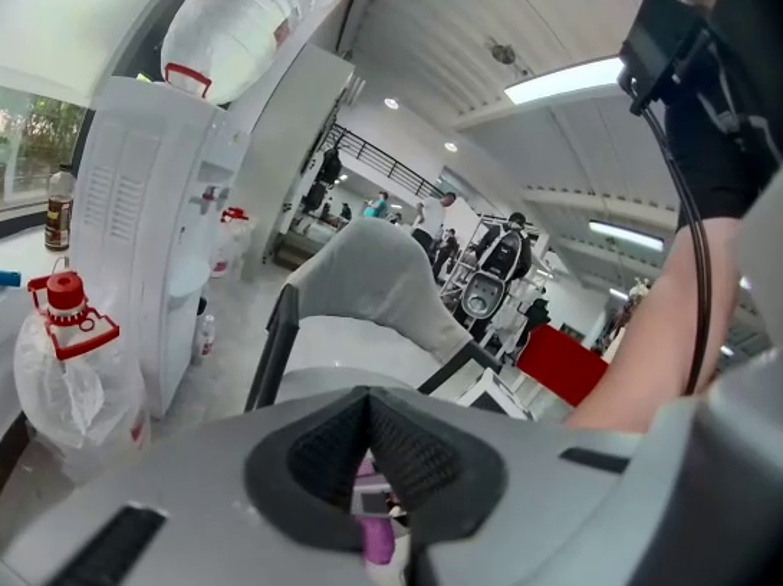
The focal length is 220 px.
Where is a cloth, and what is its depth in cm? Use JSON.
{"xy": [374, 275], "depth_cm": 57.8}
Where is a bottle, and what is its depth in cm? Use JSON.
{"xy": [204, 336], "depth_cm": 70.9}
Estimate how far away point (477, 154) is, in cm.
293.9
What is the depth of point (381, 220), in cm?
56.8
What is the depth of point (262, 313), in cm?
131.8
